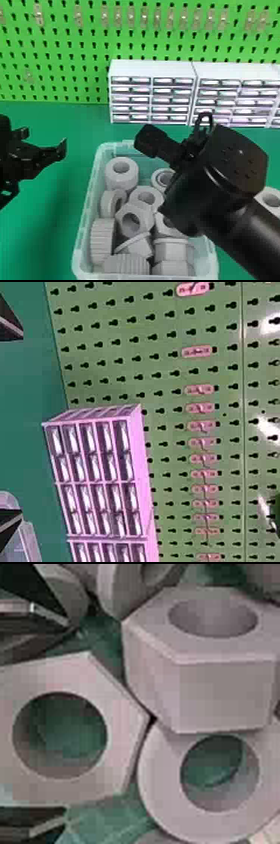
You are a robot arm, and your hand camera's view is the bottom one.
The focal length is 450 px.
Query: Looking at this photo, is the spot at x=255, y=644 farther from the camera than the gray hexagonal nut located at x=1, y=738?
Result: No.
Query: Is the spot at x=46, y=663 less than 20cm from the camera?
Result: No.
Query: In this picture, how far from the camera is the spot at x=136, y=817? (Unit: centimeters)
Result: Approximately 33.1cm.
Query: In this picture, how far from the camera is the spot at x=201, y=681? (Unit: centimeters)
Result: Roughly 22.2cm.
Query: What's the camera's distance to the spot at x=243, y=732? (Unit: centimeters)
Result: Close to 26.8cm.
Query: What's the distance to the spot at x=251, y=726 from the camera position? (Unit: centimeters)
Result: That's 24.6cm.
